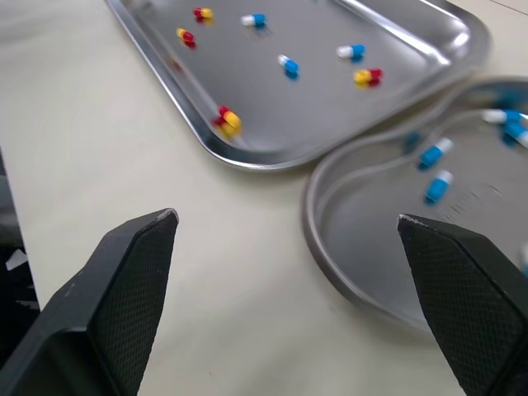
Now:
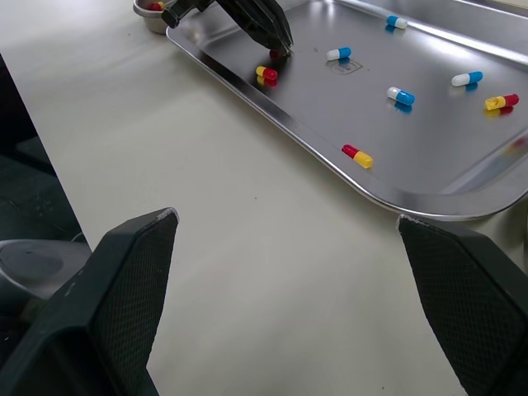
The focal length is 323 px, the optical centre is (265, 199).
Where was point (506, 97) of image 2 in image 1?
[372, 71]
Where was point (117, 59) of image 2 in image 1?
[63, 12]
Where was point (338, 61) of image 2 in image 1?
[255, 27]
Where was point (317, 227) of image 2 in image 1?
[181, 174]
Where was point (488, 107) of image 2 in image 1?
[357, 79]
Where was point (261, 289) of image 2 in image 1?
[124, 218]
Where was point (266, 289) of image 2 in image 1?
[128, 218]
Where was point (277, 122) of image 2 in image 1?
[164, 85]
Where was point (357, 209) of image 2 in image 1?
[216, 162]
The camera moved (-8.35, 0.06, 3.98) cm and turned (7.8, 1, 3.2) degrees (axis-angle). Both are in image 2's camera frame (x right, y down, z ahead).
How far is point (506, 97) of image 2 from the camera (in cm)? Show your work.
Match in image 1: (372, 71)
Lens distortion: small
With the camera's turn undone = (372, 71) rotated by (-7.8, -1, -3.2) degrees = (356, 115)
Disparity in x = 356 - 506 = -150 px
Pixels from centre = 356 - 265 = 91 px
Depth = (focal length * move right - pixels from centre * move ahead) / disparity = (323 * (-8.35) - 91 * 3.98) / (-150) = (-2697.05 - 362.18) / (-150) = -3059.23 / (-150) = 20.4 cm
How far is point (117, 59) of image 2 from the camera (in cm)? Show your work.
Match in image 1: (63, 12)
Lens distortion: small
With the camera's turn undone = (63, 12) rotated by (-7.8, -1, -3.2) degrees = (60, 76)
Disparity in x = 60 - 117 = -57 px
Pixels from centre = 60 - 265 = -205 px
Depth = (focal length * move right - pixels from centre * move ahead) / disparity = (323 * (-8.35) - (-205) * 3.98) / (-57) = (-2697.05 - (-815.9)) / (-57) = -1881.15 / (-57) = 33.0 cm
